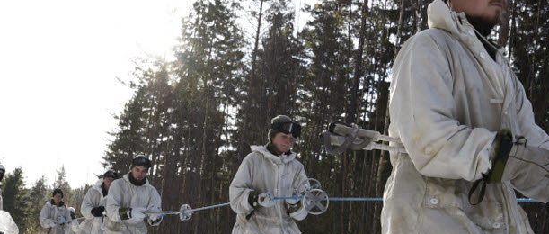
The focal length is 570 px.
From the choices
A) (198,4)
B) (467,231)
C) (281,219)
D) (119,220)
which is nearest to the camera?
(467,231)

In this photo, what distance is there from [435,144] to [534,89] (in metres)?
16.6

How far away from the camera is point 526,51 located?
17.6 m

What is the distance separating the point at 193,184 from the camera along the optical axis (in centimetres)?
3370

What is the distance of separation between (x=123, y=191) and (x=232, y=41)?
2135 centimetres

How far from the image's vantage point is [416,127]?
1908 millimetres

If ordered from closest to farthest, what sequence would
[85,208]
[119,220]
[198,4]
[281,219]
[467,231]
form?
[467,231] → [281,219] → [119,220] → [85,208] → [198,4]

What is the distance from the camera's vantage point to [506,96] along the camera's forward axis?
2.16 meters

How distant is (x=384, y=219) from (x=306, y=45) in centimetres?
2266

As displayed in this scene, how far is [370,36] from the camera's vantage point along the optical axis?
66.9ft

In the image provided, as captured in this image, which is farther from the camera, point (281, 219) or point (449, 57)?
point (281, 219)

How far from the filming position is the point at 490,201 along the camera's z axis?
1.95 metres

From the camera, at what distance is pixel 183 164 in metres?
32.7

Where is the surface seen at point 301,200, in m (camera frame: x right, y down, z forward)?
(0.29, 0.89, 6.03)

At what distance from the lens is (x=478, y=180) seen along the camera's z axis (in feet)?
6.12

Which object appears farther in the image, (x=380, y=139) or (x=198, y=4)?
(x=198, y=4)

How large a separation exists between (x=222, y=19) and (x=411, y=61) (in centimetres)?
2855

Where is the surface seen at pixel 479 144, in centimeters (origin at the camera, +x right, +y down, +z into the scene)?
(64, 9, 175)

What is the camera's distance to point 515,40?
17.5 metres

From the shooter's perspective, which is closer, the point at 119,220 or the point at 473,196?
the point at 473,196

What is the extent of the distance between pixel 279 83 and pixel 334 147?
21.9m

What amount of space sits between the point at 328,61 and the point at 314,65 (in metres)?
2.95

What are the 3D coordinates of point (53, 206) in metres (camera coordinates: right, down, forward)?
(-6.03, 2.45, 15.79)
